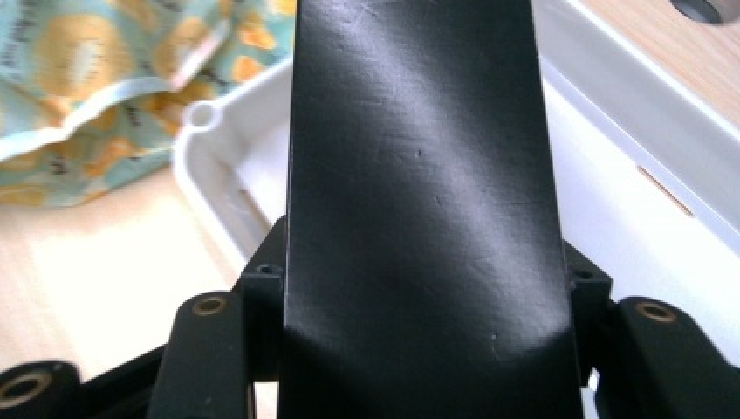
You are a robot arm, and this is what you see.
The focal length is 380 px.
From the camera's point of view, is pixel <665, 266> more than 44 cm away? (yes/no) no
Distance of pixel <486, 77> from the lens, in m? Roughly 0.077 m from the viewpoint.
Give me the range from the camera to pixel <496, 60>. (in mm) The camera is 78 mm from pixel <496, 60>.
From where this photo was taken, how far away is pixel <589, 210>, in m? 0.192 m or so.
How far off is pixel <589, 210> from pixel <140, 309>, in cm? It's about 22.8 cm.
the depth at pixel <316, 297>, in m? 0.067 m from the camera.
